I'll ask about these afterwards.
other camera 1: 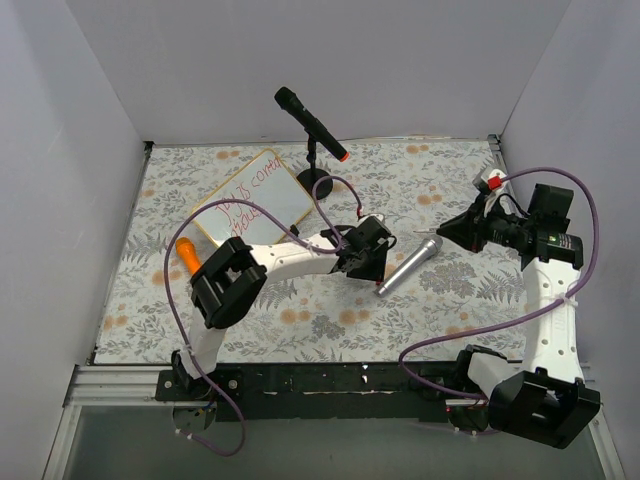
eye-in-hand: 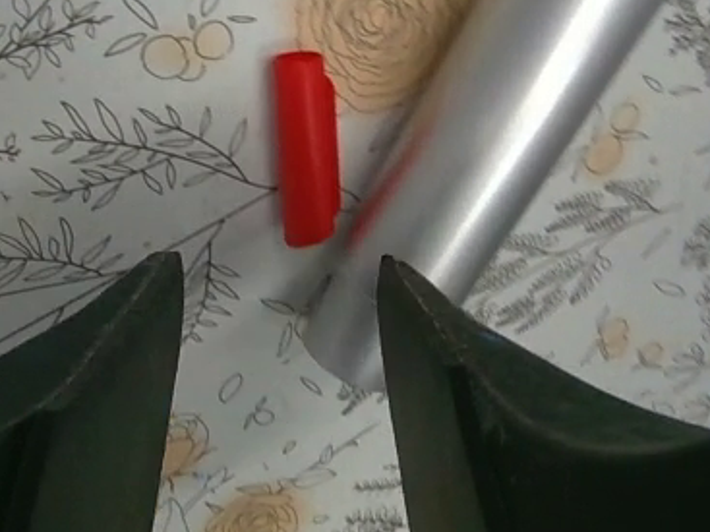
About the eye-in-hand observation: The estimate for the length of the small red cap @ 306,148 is 1.7 in.
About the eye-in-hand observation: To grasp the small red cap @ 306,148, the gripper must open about 0.5 in.
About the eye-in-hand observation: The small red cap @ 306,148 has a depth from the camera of 6.4 in.
